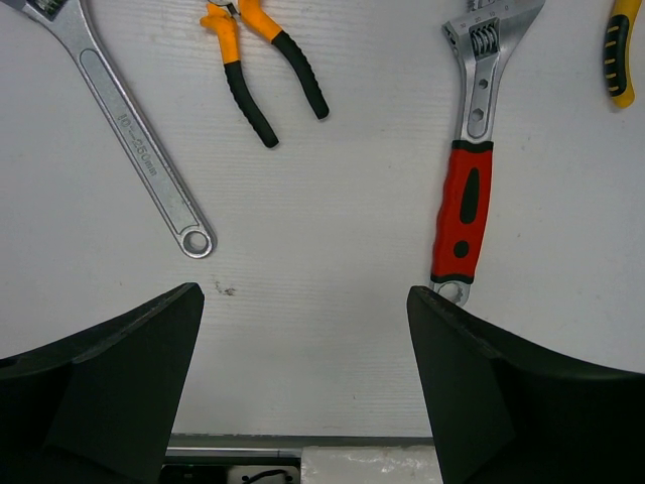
Q: Sliding the long silver wrench at (66,19) straight sideways in the image until it meets the black handle at (283,42), which direction would it travel: right or left?
A: Right.
Q: If I poke the left side of the black handle at (283,42), as seen in the image, does it move closer to the long silver wrench at (66,19)?
A: No.
